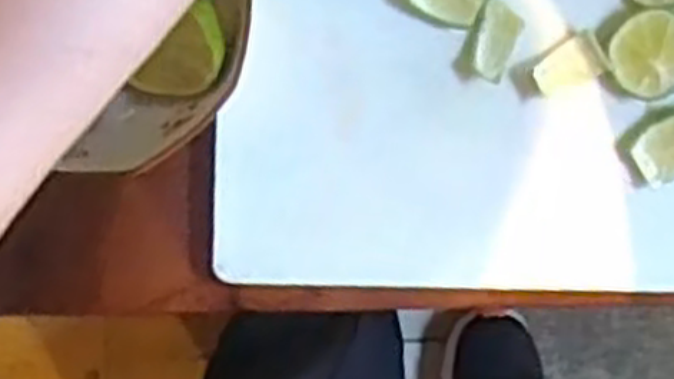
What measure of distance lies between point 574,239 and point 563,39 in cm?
8.1

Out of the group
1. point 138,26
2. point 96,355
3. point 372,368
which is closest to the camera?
point 138,26

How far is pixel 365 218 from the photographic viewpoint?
1.451ft

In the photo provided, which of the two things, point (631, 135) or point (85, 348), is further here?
point (85, 348)

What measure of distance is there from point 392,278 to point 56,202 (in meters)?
0.131

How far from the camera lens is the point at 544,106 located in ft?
1.400

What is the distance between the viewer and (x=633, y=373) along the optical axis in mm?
1232

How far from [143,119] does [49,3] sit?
224 mm

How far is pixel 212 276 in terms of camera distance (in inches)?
17.61

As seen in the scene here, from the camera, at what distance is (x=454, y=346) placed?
1.186 meters

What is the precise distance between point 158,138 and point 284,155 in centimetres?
5.0

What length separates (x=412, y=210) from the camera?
44.1cm

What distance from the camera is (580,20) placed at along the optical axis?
16.52 inches

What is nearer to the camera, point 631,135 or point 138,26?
point 138,26

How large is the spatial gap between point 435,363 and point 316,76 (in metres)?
0.804

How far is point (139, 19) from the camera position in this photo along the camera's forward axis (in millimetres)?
196

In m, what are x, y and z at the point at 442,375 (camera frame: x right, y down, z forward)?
(0.112, 0.194, 1.184)

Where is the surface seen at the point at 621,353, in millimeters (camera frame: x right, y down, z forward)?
(314, 182, 1227)

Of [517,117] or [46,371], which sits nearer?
[517,117]

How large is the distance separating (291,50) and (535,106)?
0.097 m

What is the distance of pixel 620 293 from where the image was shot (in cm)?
45.4

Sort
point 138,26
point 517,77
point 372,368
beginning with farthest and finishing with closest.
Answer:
point 372,368, point 517,77, point 138,26

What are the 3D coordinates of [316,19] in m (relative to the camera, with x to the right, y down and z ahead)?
(-0.008, -0.064, 0.420)
